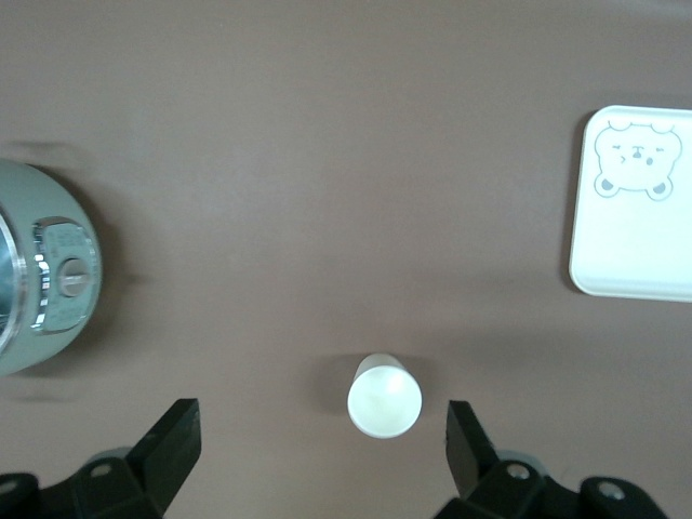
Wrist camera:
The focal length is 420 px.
What depth would a depth sensor at the camera report for the cream bear tray? Report lengths in m.
0.496

How far is the spot at pixel (x=306, y=255) from where the picture was taken? Report lengths in m.
0.510

